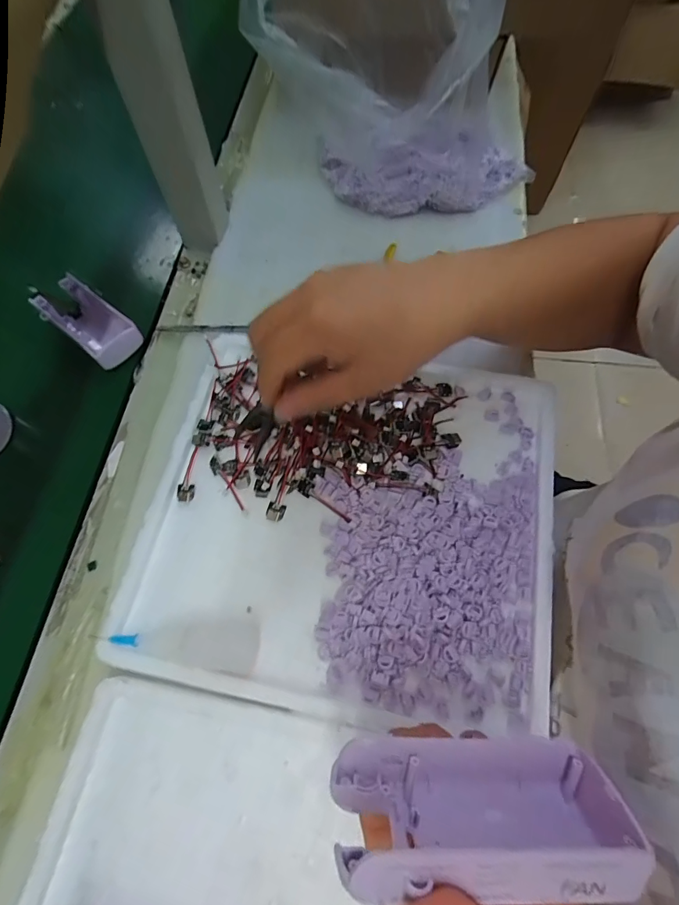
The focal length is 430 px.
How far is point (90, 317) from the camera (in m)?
0.377
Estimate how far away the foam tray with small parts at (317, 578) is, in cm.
30.5
